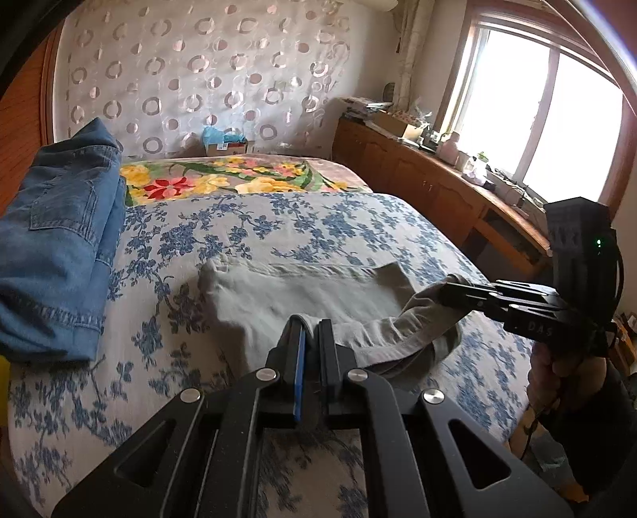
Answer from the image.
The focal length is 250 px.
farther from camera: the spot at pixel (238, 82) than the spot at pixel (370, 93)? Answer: nope
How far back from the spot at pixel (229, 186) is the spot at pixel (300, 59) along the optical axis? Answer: The spot at pixel (300, 59) is farther by 47 cm.
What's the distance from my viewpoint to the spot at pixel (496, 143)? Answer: The spot at pixel (496, 143) sits about 121 cm away.
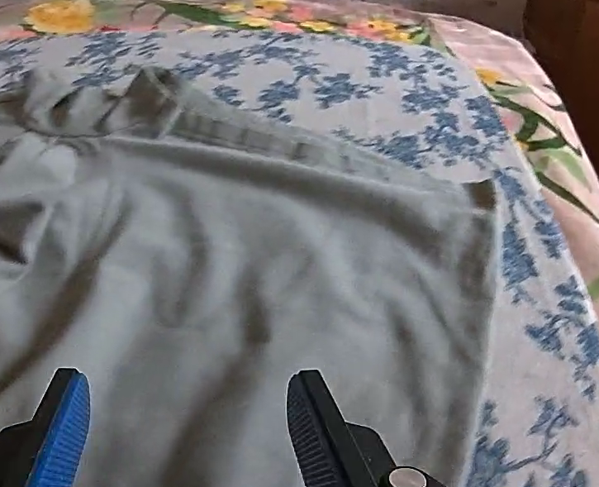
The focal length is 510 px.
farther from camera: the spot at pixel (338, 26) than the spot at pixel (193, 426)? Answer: yep
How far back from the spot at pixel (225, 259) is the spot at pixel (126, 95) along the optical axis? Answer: The spot at pixel (126, 95) is farther by 9 cm.
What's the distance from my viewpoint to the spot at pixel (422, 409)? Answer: The spot at pixel (422, 409) sits about 17 cm away.
